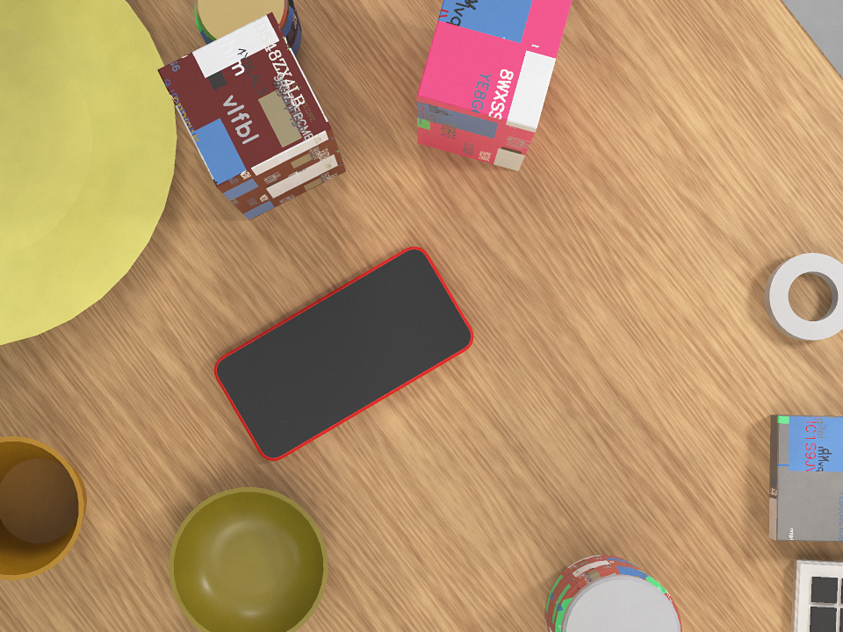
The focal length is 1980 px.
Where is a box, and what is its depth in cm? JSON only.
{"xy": [254, 118], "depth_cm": 107.7}
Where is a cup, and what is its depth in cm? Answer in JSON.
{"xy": [36, 507], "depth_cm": 126.9}
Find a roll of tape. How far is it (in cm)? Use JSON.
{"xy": [781, 298], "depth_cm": 126.0}
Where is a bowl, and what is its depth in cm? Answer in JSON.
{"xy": [248, 563], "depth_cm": 126.8}
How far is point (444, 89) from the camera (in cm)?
108.0
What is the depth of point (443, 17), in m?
1.082
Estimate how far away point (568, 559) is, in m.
1.272
